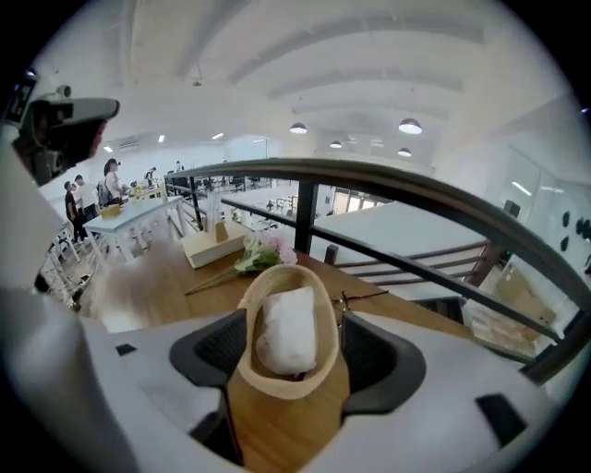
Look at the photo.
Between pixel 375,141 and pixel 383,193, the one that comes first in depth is pixel 383,193.
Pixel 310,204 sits 46.4 cm from the camera.
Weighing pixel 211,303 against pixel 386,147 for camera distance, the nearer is pixel 211,303.
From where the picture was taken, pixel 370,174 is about 30.3 cm away.
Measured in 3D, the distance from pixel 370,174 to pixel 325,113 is 577.9 cm.
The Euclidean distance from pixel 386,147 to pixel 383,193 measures 629.0 cm.
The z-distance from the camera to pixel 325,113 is 398.7 cm.
